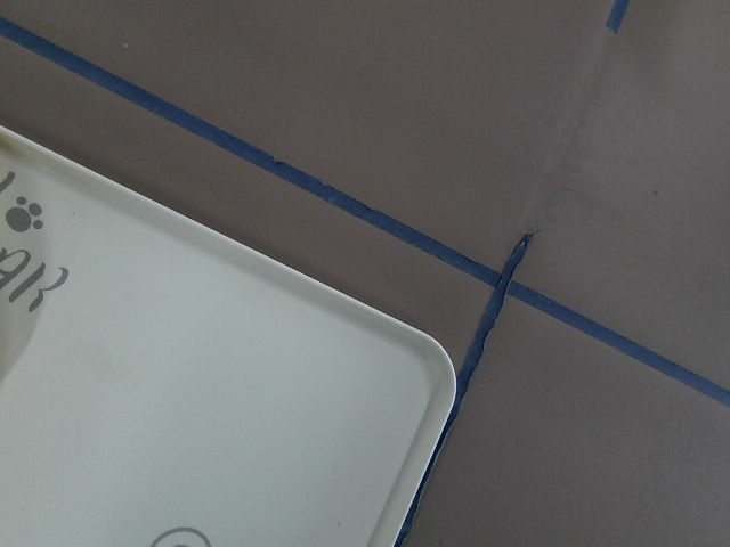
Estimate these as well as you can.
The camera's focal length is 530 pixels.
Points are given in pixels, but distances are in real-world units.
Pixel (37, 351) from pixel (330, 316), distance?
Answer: Approximately 163 mm.
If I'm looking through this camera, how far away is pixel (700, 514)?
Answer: Approximately 361 mm.
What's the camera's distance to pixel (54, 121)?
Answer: Approximately 305 mm.
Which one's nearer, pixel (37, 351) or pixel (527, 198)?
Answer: Pixel (37, 351).
